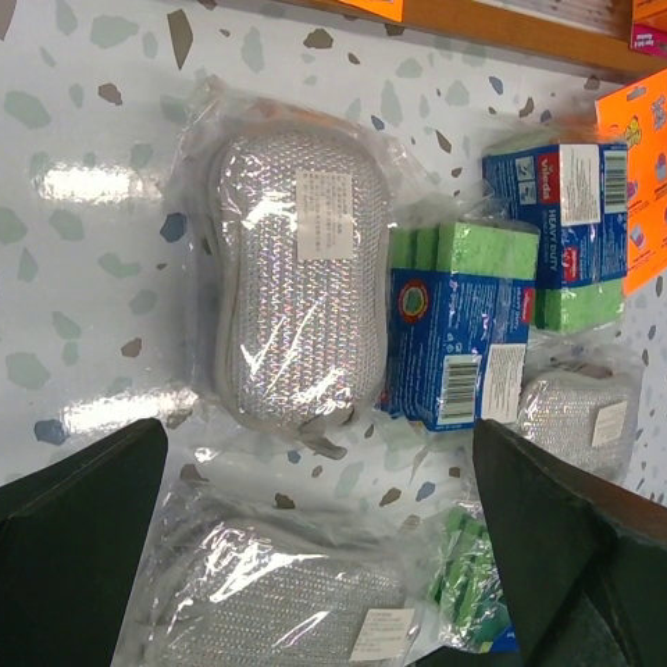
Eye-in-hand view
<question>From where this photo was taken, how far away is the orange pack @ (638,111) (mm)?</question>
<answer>400 millimeters</answer>
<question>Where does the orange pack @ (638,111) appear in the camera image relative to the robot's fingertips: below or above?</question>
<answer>Above</answer>
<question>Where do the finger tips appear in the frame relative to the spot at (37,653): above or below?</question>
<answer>Above</answer>
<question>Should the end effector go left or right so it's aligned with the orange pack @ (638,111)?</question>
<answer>Right</answer>
